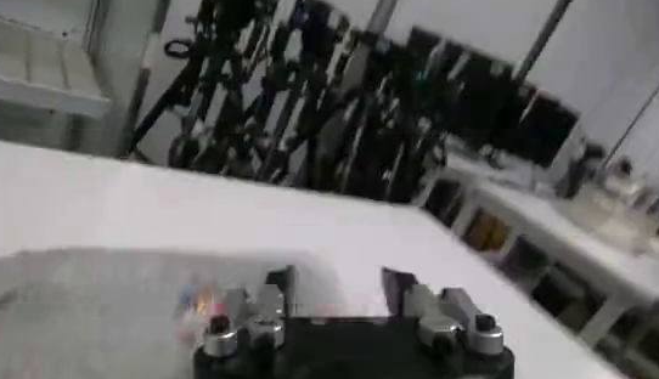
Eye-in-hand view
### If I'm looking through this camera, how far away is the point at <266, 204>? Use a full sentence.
The estimated depth of the point at <266, 204> from the camera is 520 millimetres.

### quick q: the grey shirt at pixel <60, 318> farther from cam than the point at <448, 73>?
No

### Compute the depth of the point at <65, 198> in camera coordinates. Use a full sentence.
From the look of it, the point at <65, 198> is 352 millimetres from the camera.

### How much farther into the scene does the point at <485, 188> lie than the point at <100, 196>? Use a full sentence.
The depth of the point at <485, 188> exceeds that of the point at <100, 196> by 989 millimetres.

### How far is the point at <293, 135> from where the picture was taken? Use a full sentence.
From the look of it, the point at <293, 135> is 1325 millimetres from the camera.

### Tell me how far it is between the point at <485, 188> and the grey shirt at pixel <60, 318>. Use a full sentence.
Taking depth into account, the point at <485, 188> and the grey shirt at pixel <60, 318> are 1321 millimetres apart.

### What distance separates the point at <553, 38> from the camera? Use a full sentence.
The distance between the lens and the point at <553, 38> is 2396 millimetres.

